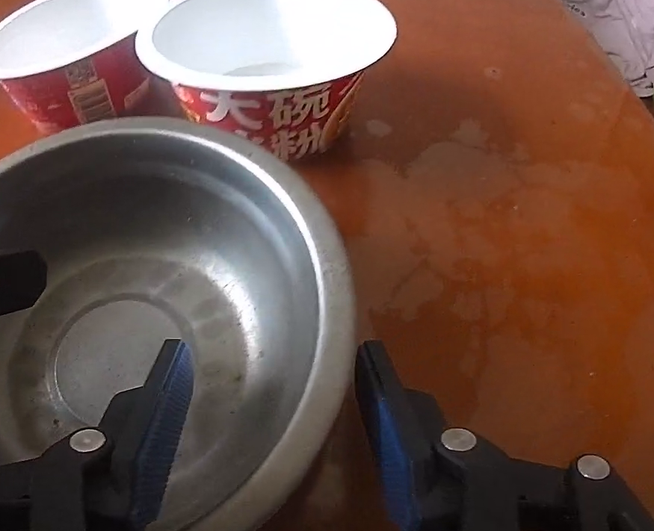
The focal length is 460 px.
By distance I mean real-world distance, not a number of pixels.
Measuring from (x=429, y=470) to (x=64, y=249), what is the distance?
144 millimetres

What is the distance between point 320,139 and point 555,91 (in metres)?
0.167

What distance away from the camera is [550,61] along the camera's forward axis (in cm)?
27.0

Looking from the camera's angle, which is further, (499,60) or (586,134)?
(499,60)

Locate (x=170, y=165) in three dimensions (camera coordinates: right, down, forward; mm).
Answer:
(-52, -33, 146)

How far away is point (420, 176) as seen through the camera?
0.197m

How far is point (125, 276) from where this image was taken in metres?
0.155

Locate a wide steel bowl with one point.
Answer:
(151, 244)

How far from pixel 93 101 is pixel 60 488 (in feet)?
0.603

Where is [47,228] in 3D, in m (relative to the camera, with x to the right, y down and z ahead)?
(-0.102, -0.012, 0.146)

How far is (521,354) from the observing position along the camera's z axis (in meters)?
0.152

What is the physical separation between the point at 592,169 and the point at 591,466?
0.184 meters

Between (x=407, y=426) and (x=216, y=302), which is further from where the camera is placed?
(x=216, y=302)

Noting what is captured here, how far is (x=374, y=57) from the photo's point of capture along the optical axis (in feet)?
0.511

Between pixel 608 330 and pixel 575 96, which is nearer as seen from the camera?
pixel 608 330

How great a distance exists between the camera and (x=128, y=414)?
8.4cm

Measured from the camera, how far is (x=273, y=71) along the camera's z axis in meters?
0.226

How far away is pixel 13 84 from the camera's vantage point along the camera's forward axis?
16.0cm
